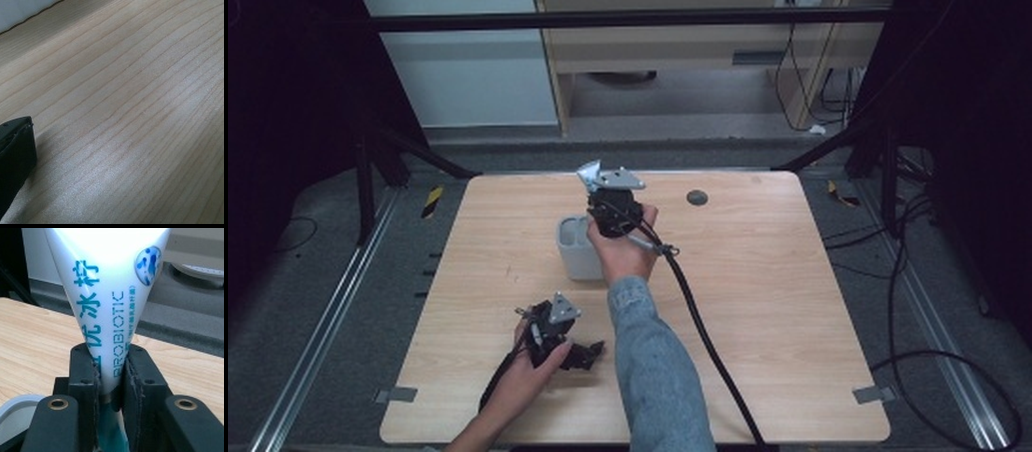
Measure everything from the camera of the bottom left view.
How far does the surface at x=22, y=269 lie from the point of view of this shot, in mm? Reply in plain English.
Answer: The surface at x=22, y=269 sits 1346 millimeters from the camera.
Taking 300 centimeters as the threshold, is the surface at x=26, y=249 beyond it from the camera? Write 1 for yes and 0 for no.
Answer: 0
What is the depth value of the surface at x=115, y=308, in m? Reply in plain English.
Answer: Along the camera's viewing axis, the surface at x=115, y=308 is 0.080 meters out.
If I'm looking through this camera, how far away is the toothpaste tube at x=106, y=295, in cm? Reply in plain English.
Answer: The toothpaste tube at x=106, y=295 appears at a camera distance of 7.8 centimeters.
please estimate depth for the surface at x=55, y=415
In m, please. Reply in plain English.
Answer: In this image, the depth of the surface at x=55, y=415 is roughly 0.065 meters.
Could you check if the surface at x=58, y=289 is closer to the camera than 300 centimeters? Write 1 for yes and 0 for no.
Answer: 1
